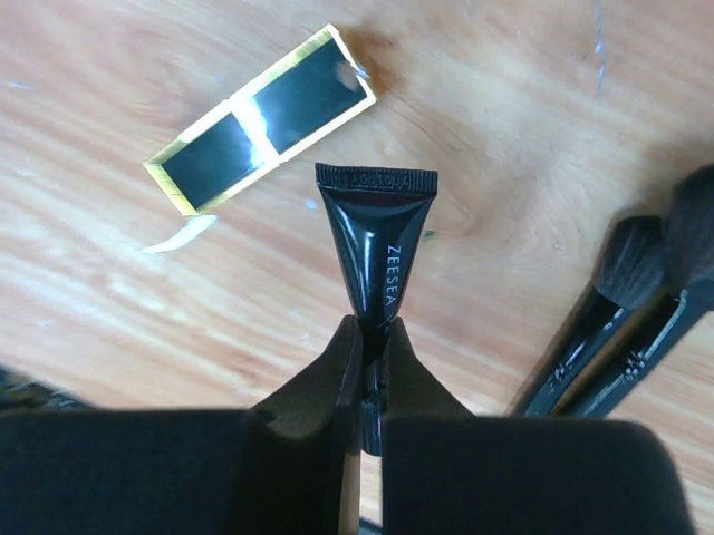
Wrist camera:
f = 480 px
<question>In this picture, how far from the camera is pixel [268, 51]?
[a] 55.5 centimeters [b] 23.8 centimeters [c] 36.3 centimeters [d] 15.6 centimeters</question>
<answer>[d] 15.6 centimeters</answer>
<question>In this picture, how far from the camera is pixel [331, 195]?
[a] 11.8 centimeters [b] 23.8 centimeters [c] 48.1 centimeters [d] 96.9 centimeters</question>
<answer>[a] 11.8 centimeters</answer>
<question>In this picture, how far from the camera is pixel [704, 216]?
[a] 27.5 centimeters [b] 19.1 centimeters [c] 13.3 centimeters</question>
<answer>[c] 13.3 centimeters</answer>
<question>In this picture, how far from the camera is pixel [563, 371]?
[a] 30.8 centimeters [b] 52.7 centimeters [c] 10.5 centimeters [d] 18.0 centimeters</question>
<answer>[d] 18.0 centimeters</answer>
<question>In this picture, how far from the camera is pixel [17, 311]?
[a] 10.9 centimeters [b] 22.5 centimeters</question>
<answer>[b] 22.5 centimeters</answer>
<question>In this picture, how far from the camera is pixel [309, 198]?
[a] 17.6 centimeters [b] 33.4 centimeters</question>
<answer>[a] 17.6 centimeters</answer>
